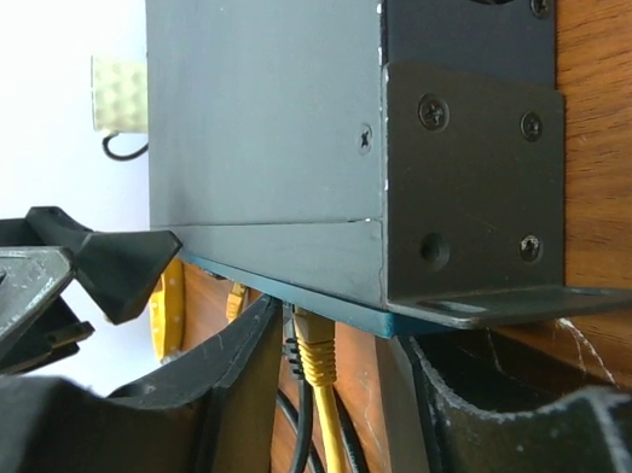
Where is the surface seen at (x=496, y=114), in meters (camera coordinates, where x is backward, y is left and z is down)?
(-0.087, -0.033, -0.023)

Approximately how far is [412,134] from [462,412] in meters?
0.047

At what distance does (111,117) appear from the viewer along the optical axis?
0.551 meters

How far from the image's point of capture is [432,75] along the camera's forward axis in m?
0.081

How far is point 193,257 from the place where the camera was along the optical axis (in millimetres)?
244

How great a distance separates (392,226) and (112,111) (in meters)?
0.548

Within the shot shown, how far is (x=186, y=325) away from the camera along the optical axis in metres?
0.558

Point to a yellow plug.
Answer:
(318, 350)

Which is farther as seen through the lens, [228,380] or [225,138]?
[225,138]

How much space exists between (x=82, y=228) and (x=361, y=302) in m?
0.285

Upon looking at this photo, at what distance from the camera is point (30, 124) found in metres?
0.646

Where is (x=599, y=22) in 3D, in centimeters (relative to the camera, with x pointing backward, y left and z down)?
(-8.8, -5.4, -4.1)

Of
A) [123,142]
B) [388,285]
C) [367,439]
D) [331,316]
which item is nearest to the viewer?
[388,285]

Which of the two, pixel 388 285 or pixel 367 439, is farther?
pixel 367 439

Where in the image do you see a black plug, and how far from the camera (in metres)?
(294, 354), 0.158 metres

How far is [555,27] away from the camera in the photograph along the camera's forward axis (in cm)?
9.6

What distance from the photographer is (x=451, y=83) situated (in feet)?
0.271

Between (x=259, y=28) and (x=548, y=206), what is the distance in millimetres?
95

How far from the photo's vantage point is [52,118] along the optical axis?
65.5cm
